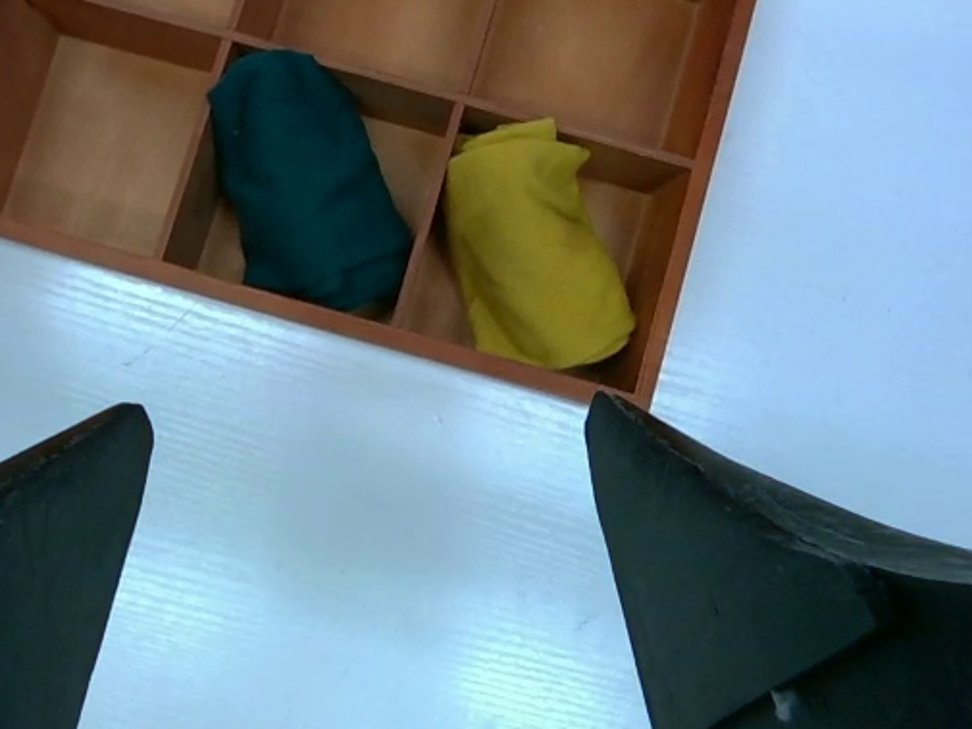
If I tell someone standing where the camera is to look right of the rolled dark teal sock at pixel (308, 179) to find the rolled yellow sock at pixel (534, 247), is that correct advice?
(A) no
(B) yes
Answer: B
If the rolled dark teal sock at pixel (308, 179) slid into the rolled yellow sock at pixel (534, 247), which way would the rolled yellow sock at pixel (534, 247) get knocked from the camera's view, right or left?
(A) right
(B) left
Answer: A
